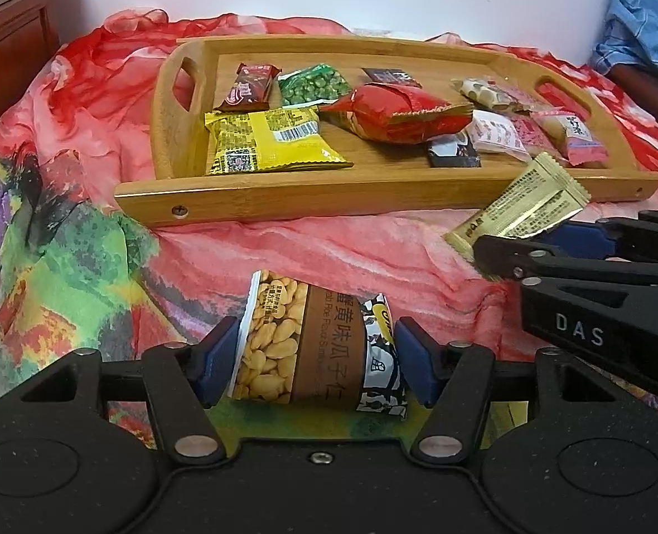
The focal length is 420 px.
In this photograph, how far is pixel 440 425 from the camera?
0.229 ft

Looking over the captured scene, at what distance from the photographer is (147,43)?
443mm

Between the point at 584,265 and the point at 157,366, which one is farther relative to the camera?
the point at 584,265

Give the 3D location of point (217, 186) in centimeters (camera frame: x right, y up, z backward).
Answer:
(-5.3, 3.8, -19.1)

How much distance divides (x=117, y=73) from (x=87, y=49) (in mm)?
163

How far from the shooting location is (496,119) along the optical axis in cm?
26.7

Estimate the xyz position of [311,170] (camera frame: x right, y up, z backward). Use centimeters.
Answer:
(-0.9, 5.0, -21.1)

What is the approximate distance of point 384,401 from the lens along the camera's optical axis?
142 millimetres

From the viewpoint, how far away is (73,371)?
3.24 inches

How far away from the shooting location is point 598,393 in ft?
0.247

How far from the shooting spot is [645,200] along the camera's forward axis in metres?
0.269

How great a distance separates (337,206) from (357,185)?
1.7 cm

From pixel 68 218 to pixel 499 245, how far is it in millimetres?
228

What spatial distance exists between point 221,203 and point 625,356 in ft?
0.593

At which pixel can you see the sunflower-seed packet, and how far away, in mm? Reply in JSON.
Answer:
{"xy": [309, 348], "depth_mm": 146}

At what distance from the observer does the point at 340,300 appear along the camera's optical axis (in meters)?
0.161

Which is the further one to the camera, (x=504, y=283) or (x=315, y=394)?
(x=504, y=283)

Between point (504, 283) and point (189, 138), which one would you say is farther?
point (189, 138)
